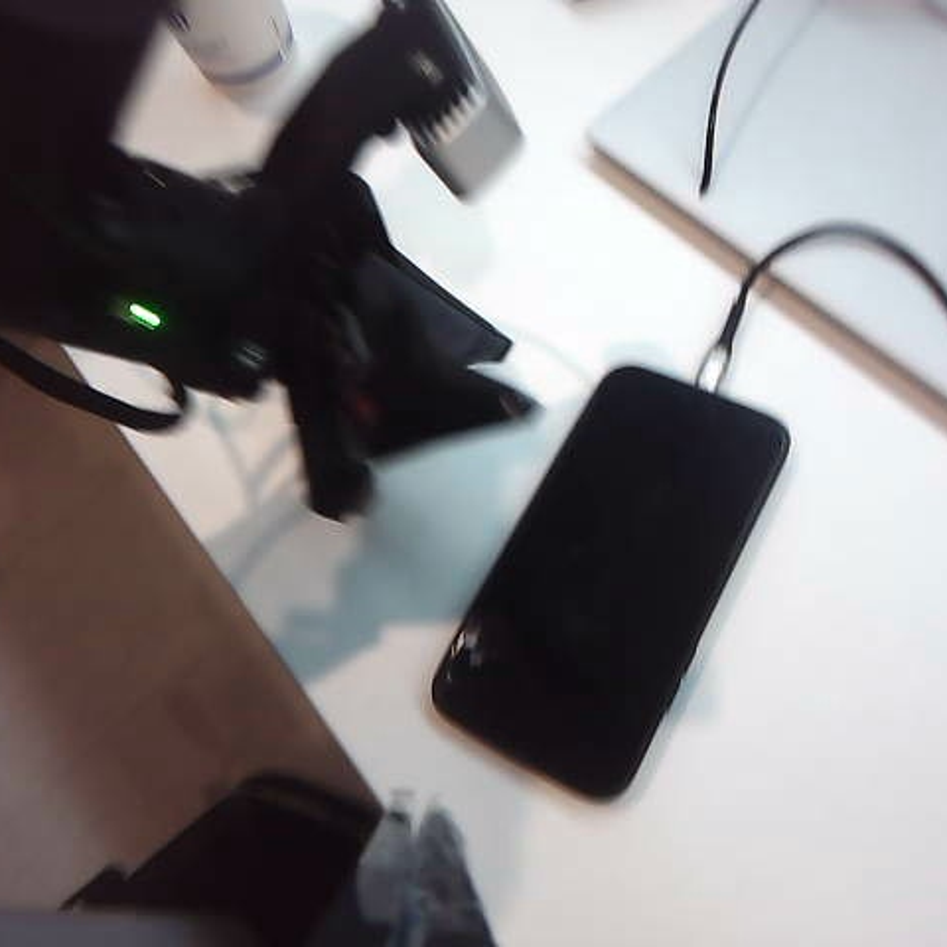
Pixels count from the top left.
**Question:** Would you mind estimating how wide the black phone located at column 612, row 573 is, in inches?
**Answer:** Roughly 3.2 inches.

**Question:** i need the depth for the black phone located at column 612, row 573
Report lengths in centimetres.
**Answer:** 34.1 centimetres.

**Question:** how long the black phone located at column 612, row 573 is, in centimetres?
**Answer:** Estimated 16.1 centimetres.

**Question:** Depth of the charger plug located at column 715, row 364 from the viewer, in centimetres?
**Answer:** The depth is 37.4 centimetres.

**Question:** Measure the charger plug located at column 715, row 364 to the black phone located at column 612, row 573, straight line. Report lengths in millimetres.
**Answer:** Close to 102 millimetres.

